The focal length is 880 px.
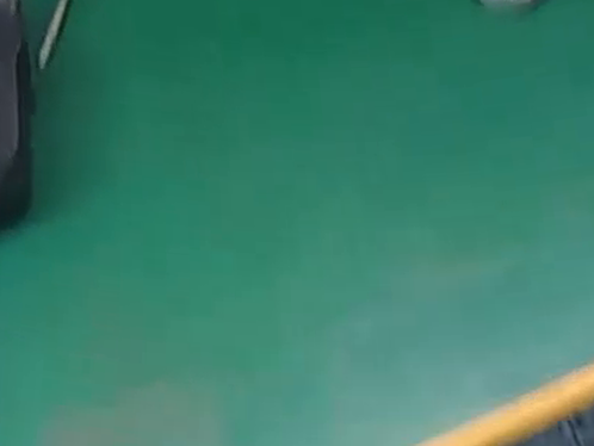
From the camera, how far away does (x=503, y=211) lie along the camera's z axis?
0.525 metres

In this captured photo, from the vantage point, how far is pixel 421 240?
0.514 metres

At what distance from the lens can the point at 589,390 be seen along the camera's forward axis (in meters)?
0.227

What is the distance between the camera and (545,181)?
1.716ft

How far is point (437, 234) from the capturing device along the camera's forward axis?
1.691ft

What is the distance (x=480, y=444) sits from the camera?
0.729 feet

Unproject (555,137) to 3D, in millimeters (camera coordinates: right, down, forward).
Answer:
(149, -49, 505)

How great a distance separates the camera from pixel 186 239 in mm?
457

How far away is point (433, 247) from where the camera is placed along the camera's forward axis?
0.518m

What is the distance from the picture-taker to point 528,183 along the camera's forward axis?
1.700ft
